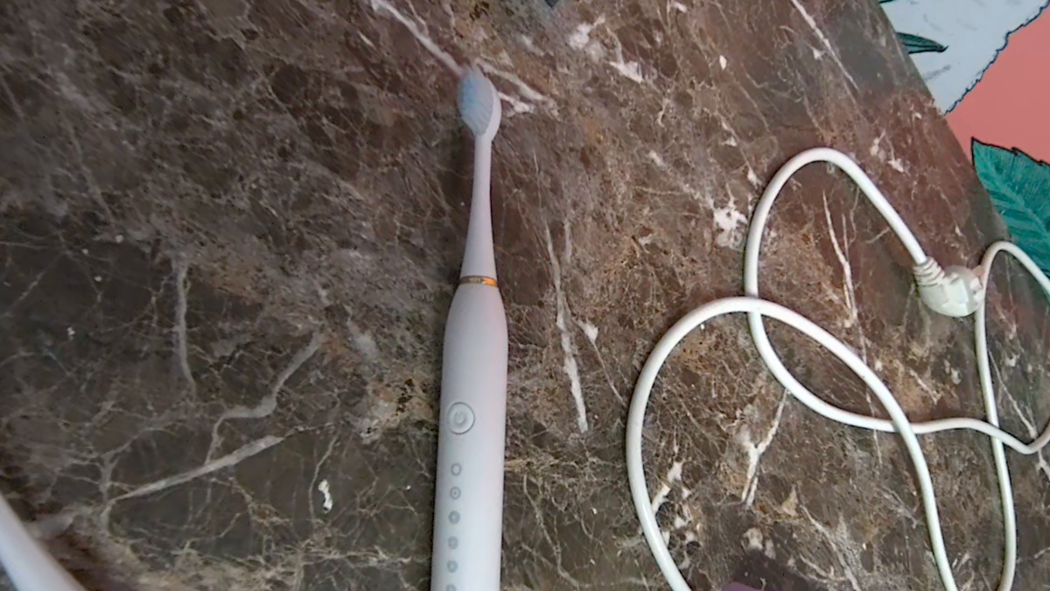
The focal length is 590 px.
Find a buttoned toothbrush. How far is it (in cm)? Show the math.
Pixel: (468, 492)
Opposite edges: (441, 385), (506, 388)
Span in the image = sqrt((506 - 441)^2 + (388 - 385)^2) = 65 px
Actual span ≈ 2.3 cm
Distance = focal length * actual span / span in the image = 590 * 2.3 / 65 = 20.9 cm
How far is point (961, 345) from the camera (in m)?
0.464
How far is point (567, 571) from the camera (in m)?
0.249
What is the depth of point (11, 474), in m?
0.155
